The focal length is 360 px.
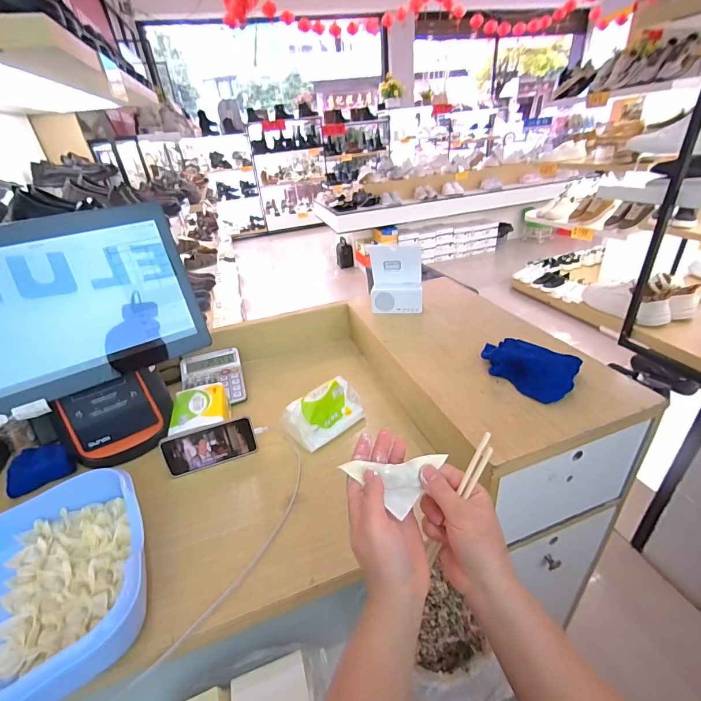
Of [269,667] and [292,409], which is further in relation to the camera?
[292,409]

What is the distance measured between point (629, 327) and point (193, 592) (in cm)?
132.8

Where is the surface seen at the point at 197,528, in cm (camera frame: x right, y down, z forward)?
(-22.7, 26.3, 53.9)

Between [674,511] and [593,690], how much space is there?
117.5 cm

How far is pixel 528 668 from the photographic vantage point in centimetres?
29.1

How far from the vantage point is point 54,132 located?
1466 millimetres

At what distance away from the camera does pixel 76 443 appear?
0.61 m

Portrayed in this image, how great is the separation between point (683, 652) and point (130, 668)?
143.1 centimetres

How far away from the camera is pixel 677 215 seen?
2.03m

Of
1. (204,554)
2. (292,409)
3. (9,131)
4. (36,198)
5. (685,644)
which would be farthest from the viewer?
(9,131)

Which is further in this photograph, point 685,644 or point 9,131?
point 9,131

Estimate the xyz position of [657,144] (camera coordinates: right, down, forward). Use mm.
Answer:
(907, -609, 1075)

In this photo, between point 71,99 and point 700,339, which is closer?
point 700,339

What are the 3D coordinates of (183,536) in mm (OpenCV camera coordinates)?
(-242, 270, 530)

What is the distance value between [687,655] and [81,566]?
1.52 m

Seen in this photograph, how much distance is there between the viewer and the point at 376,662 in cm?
28.1

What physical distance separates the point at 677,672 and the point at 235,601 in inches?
51.81

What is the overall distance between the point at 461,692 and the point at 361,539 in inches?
10.24

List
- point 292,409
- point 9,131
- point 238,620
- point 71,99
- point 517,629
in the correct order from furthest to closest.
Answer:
1. point 71,99
2. point 9,131
3. point 292,409
4. point 238,620
5. point 517,629

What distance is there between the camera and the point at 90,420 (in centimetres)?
61.0

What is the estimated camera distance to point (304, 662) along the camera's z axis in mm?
435

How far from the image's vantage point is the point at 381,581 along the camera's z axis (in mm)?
296

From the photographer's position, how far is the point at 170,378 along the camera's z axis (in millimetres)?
824
